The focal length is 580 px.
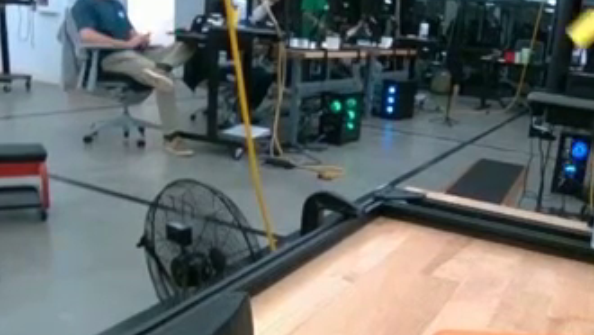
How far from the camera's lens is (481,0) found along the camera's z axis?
5.228 meters

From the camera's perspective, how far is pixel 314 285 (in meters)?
0.578

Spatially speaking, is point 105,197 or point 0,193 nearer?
point 0,193

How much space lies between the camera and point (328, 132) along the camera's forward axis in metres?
5.086

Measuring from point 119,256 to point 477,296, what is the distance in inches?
93.58

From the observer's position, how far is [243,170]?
4259 mm

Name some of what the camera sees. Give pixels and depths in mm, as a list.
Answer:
- person (101,11): 4870 mm

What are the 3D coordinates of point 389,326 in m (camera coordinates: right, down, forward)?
(0.082, 0.140, 0.500)

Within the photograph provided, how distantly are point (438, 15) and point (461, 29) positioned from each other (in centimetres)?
27.7

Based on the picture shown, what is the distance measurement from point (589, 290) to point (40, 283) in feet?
7.543

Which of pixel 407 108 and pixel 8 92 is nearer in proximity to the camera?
pixel 407 108

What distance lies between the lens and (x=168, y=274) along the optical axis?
2014 millimetres

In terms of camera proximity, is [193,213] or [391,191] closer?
[391,191]

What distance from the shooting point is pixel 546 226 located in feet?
2.445

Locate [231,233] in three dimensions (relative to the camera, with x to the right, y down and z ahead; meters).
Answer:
(-0.201, 0.210, 1.880)

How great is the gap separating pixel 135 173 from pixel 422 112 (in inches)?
111.93

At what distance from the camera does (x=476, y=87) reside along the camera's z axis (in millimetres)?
5447

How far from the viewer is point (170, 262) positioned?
2.008 m
